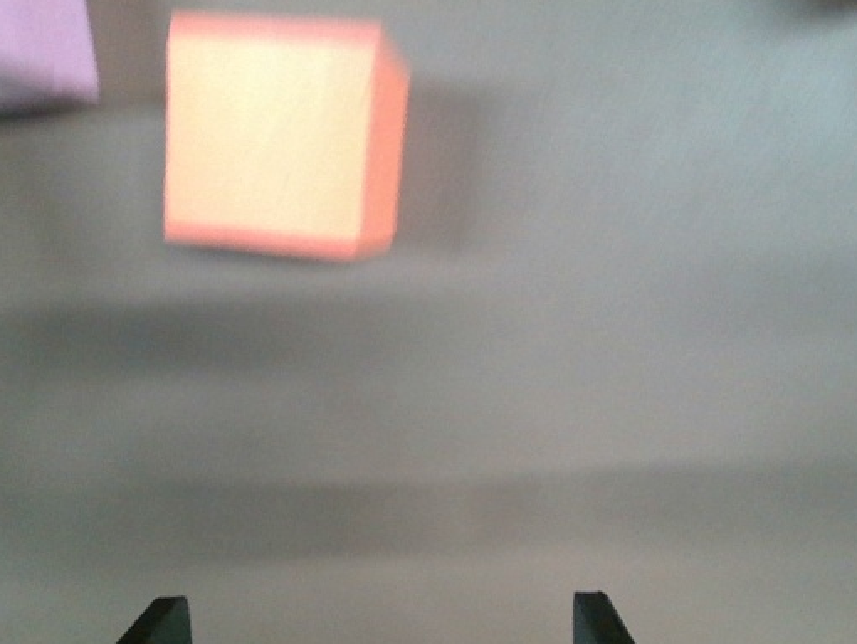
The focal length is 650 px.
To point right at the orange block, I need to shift 2.9 cm left and 13.0 cm up.
